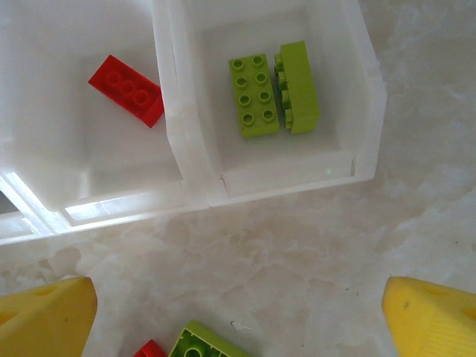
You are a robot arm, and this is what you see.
Operator: As pictured, is the lime green brick at column 197, row 341 to the left or the right of the gripper fingers?
(A) right
(B) left
Robot: B
Operator: Relative to the lime green lego at column 300, row 102, tell me if the lime green brick at column 197, row 341 is right or left in the image.
(A) left
(B) right
Robot: A
Operator: which way must the red lego at column 139, row 96 travel sideways to end up centred in the photo?
(A) left
(B) right
Robot: B
Operator: In the image, should the red lego at column 139, row 96 move up or down to reach the lime green brick at column 197, row 341?
(A) up
(B) down
Robot: B
Operator: In this photo, which way must the lime green brick at column 197, row 341 travel vertically to reach the lime green lego at column 300, row 102: up or down?
(A) down
(B) up
Robot: B
Operator: gripper goes 20 cm forward, fingertips past the lime green brick at column 197, row 341?
(A) Yes
(B) No
Robot: A
